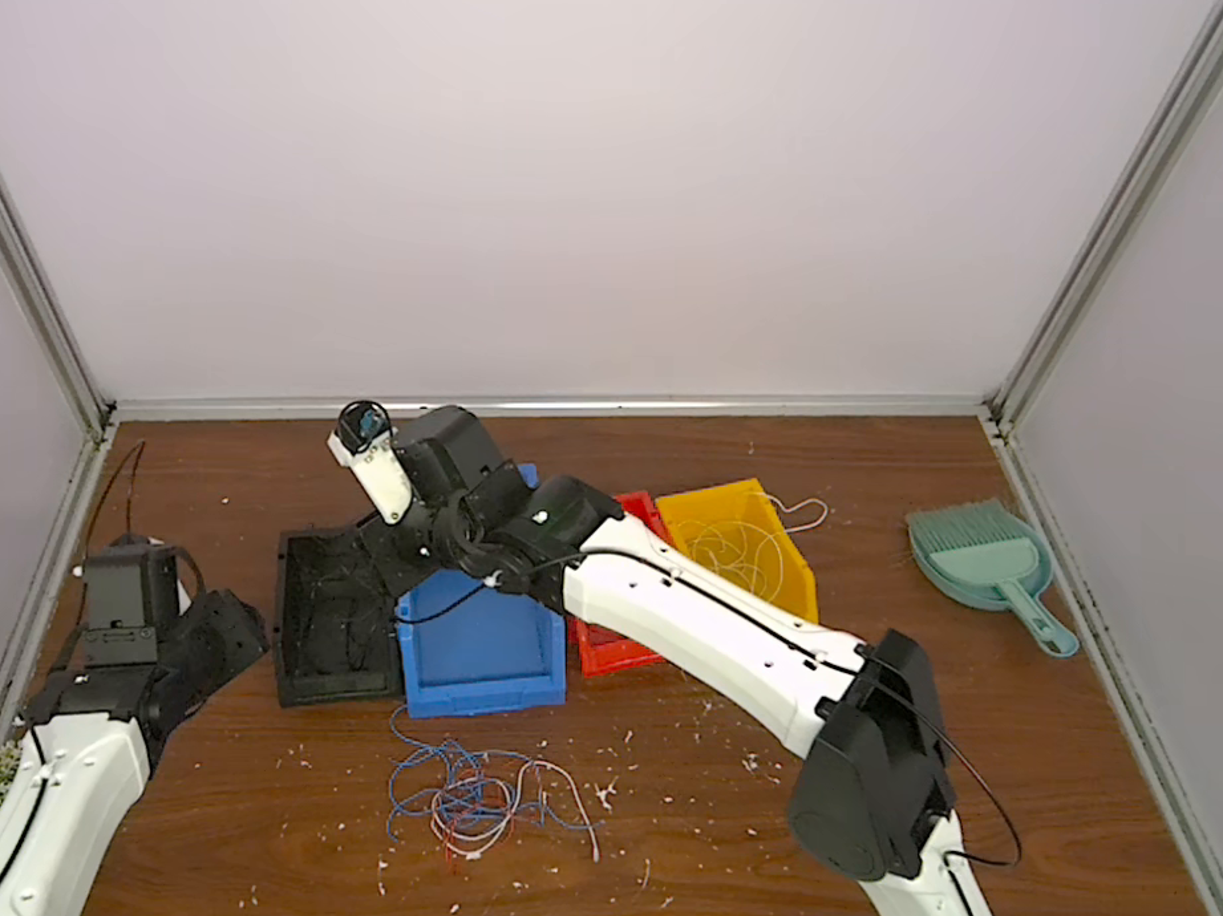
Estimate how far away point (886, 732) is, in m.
0.58
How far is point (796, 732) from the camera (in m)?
0.55
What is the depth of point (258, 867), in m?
0.88
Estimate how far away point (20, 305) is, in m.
1.11
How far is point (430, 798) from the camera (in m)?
0.90
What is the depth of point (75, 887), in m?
0.50
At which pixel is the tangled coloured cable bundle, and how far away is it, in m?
(466, 799), 0.886 m
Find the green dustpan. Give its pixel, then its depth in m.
(962, 548), 1.084 m
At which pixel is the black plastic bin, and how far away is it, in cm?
(337, 607), 103.8 cm
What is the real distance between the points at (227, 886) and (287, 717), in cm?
16.2
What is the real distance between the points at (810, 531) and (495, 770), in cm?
40.5
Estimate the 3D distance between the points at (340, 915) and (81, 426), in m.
0.74
